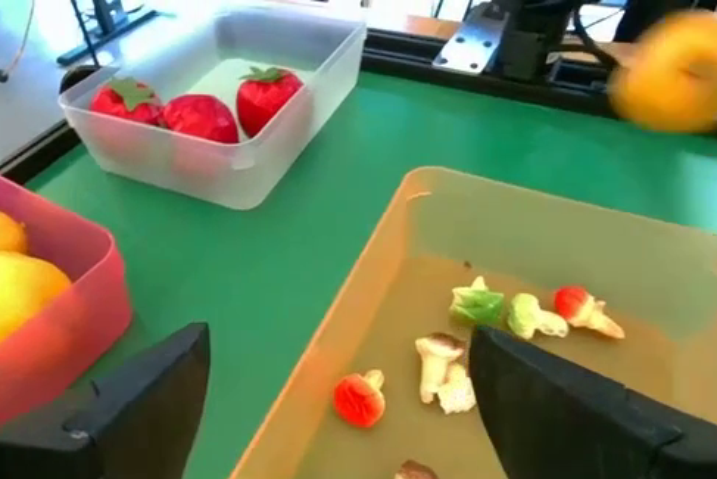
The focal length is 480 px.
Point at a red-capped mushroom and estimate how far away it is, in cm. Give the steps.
Location: (358, 400)
Endpoints: (359, 375), (359, 426)
Span in the image = 426 − 375 = 51 px
True span ≈ 2.7 cm
Depth = focal length × true span ÷ span in the image = 480 × 2.7 ÷ 51 = 25.4 cm
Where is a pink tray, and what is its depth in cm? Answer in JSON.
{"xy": [44, 355], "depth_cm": 25.5}
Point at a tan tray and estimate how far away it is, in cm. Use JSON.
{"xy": [467, 226], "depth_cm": 30.9}
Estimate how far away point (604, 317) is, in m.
0.280
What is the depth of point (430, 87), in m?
0.495
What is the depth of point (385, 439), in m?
0.252
